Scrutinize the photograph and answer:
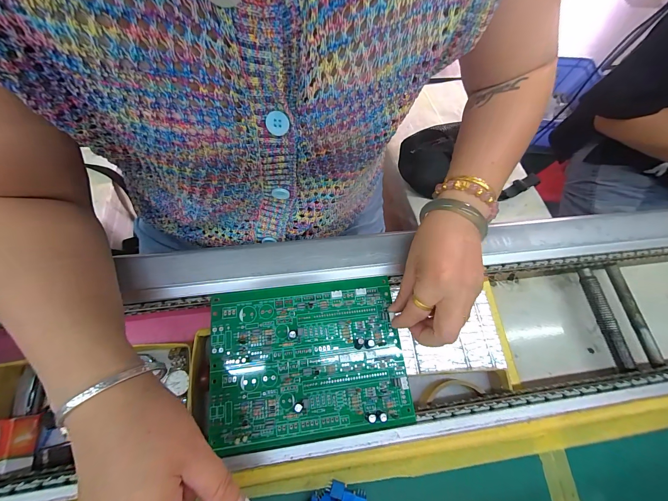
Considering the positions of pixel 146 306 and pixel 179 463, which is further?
pixel 146 306

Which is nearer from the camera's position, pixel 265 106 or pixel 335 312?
pixel 265 106

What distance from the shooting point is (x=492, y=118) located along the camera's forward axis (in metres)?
0.295

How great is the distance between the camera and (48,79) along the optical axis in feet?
0.551

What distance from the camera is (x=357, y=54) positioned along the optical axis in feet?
0.615

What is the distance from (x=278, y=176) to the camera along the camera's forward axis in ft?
0.812

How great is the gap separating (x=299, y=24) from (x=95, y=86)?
5.04 inches

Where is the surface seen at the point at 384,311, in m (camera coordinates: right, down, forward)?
(0.051, 0.062, 0.287)

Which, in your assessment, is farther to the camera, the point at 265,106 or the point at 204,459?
the point at 265,106

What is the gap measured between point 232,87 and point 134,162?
0.125m

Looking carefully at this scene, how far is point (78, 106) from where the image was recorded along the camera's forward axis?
0.615 ft

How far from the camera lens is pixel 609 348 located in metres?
0.377

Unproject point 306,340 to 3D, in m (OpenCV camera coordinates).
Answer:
(-0.027, 0.087, 0.273)

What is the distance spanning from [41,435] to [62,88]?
339 millimetres

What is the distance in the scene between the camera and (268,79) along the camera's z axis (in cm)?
19.0

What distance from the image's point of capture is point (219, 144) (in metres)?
0.201

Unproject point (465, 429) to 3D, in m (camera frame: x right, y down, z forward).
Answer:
(0.116, 0.158, 0.250)

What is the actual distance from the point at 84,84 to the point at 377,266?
10.34 inches

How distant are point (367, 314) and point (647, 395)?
277 mm

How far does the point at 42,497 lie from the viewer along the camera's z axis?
0.215 m

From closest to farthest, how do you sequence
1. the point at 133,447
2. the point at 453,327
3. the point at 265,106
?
the point at 133,447
the point at 265,106
the point at 453,327

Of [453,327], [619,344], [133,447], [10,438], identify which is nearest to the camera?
[133,447]

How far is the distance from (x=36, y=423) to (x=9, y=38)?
0.347 meters
